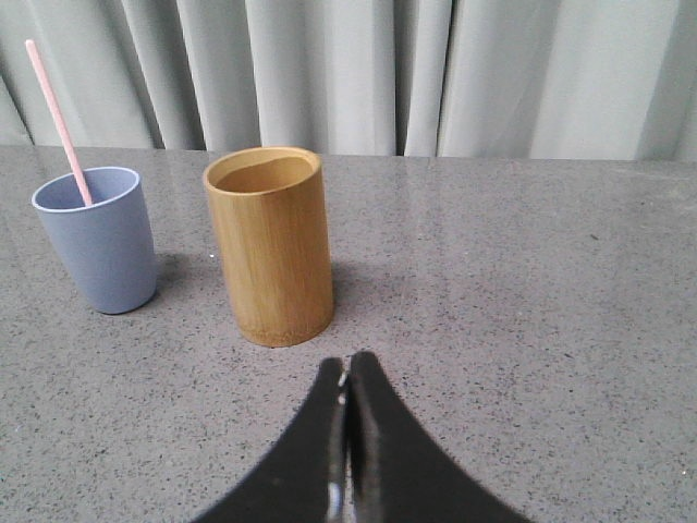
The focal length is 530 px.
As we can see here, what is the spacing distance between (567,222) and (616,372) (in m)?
0.205

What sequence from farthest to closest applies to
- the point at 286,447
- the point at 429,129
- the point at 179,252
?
the point at 429,129 > the point at 179,252 > the point at 286,447

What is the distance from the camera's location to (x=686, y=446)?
0.311m

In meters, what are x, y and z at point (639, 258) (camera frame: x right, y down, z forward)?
(0.258, 0.009, 0.474)

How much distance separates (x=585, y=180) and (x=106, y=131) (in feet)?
2.103

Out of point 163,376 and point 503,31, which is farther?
point 503,31

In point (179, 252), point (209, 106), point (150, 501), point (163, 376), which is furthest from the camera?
point (209, 106)

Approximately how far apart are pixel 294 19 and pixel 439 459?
673 millimetres

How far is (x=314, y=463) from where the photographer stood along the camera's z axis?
0.240 ft

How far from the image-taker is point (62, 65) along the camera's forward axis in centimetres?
72.9

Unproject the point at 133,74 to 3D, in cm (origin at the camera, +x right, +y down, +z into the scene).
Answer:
(-29.0, -23.9, 74.0)

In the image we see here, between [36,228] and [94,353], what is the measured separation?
254mm

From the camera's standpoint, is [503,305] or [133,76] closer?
[503,305]

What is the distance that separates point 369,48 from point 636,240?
1.184 feet

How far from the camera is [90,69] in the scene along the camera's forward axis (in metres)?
0.722

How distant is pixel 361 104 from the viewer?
2.240ft

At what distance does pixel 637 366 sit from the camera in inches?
14.39

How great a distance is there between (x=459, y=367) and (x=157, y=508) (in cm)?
20.6

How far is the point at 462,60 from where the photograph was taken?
627 mm

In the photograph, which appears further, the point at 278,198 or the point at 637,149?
the point at 637,149

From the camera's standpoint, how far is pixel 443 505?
0.204ft

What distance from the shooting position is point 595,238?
0.506 meters

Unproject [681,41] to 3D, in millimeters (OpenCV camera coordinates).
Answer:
(361, -222, 579)
